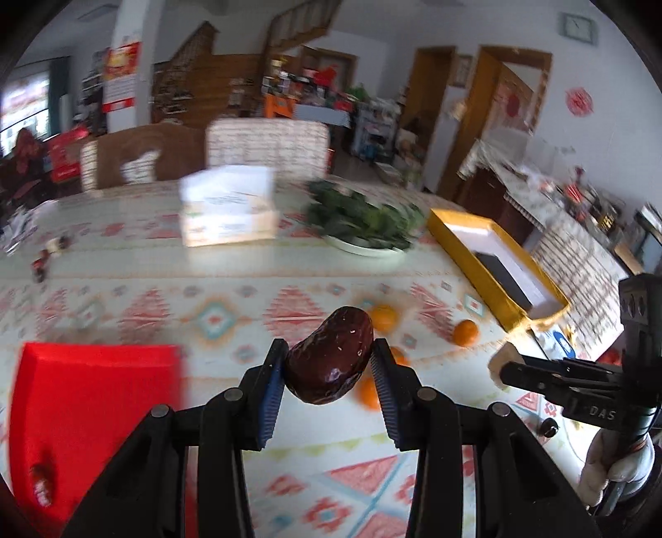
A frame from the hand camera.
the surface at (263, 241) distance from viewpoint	0.384 meters.
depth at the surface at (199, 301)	0.275 meters.
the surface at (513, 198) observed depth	1.222 meters.
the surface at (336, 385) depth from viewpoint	0.101 meters.
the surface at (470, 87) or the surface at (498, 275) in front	The surface at (498, 275).
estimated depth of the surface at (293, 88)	2.218 meters.
